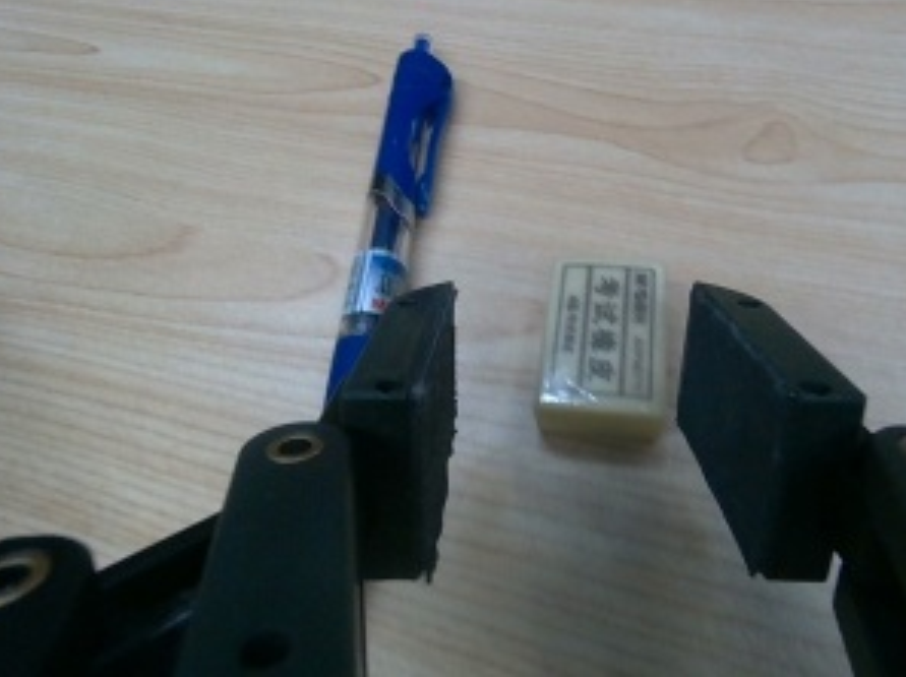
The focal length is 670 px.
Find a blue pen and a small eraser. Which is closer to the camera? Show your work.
Blue pen: pixel (401, 193), depth ≈ 14.8 cm
Small eraser: pixel (602, 394), depth ≈ 11.4 cm
Compare the depths: 11.4 < 14.8
Closer: small eraser
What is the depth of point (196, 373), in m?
0.140
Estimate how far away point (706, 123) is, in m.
0.162
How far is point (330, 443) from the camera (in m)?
0.071
